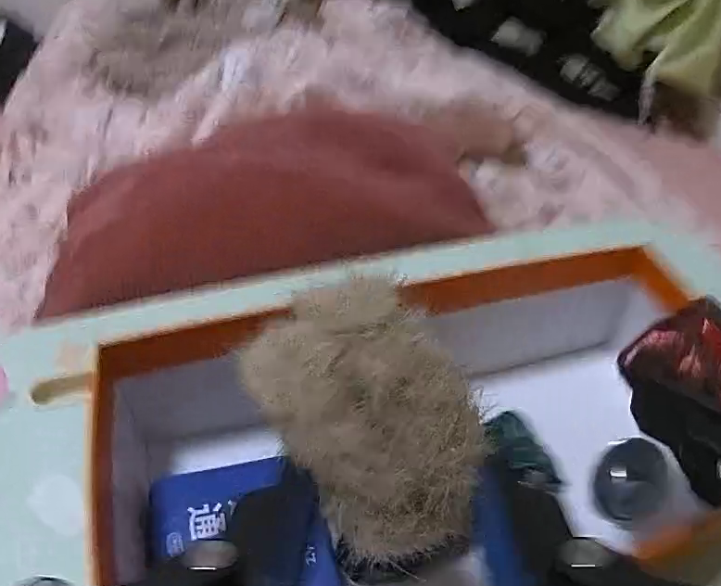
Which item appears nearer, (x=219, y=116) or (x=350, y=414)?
(x=350, y=414)

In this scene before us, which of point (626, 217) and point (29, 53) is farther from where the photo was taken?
point (29, 53)

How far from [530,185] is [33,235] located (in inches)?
23.97

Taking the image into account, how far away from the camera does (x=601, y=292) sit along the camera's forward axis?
9.89 inches

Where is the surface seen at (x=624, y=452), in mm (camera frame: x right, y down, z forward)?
(99, 61, 195)

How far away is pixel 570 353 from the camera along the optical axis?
0.276 metres

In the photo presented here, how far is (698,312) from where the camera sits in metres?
0.151

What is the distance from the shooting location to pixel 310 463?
10.6cm

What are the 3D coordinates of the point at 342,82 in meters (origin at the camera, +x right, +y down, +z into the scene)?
(-0.022, -0.239, 0.623)

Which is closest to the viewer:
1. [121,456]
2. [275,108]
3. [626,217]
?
[121,456]

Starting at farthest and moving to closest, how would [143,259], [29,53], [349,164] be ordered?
[29,53], [349,164], [143,259]

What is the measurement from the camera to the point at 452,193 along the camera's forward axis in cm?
40.8

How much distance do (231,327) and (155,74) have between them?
854 millimetres

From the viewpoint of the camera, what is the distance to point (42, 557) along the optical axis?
19.3 cm

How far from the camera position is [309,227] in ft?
1.104

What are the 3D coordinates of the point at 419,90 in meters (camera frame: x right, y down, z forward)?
(0.068, -0.241, 0.650)

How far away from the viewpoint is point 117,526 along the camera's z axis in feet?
0.533

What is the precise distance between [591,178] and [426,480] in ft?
2.284

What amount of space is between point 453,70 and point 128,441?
0.789m

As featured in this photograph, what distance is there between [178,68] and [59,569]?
0.895m

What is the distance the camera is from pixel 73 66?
91.0cm

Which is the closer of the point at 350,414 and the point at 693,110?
the point at 350,414

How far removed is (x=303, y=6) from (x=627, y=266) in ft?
3.376
